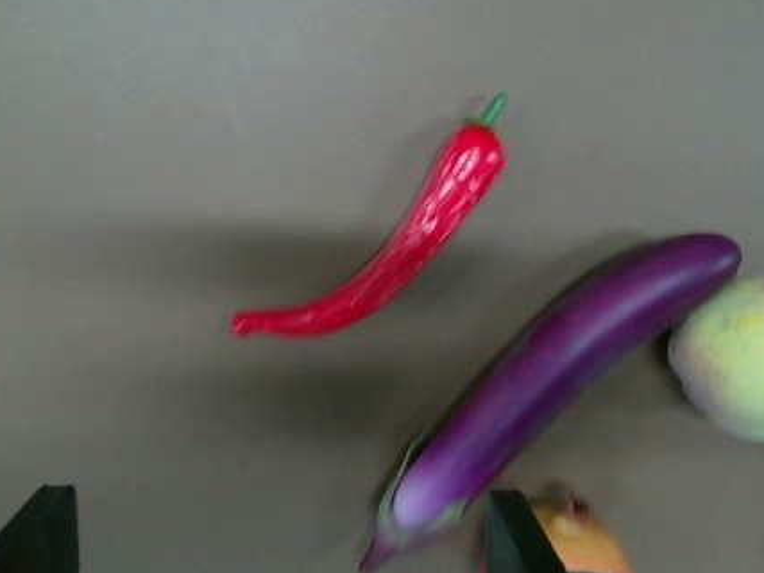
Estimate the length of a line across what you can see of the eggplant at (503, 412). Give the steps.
True size ≈ 22.4 cm
Edge pixels: (378, 523), (707, 233)
Size in pixels = √((707 − 378)² + (523 − 233)²) = 439 px
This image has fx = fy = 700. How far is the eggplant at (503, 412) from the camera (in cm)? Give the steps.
Depth = focal length × true size ÷ size in pixels = 700 × 22.4 ÷ 439 = 35.7 cm
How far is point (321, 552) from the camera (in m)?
0.382
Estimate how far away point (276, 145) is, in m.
0.341
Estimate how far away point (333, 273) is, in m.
0.355
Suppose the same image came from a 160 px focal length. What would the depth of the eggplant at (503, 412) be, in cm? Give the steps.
Depth = focal length × true size ÷ size in pixels = 160 × 22.4 ÷ 439 = 8.2 cm
